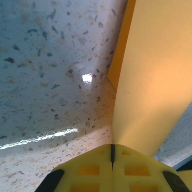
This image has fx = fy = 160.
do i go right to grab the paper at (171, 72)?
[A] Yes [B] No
A
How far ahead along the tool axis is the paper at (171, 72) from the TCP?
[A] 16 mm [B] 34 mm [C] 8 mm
B
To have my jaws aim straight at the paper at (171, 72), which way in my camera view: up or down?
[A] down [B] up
B
